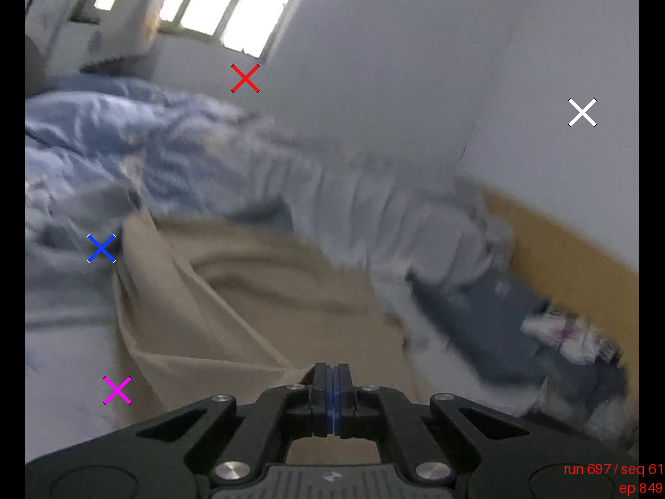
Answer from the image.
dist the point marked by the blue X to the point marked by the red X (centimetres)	110.2
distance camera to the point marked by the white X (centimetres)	112.6
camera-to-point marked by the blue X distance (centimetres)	39.7
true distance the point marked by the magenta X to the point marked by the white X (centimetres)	174.8
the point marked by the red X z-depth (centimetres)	124.6
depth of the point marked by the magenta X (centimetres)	24.4
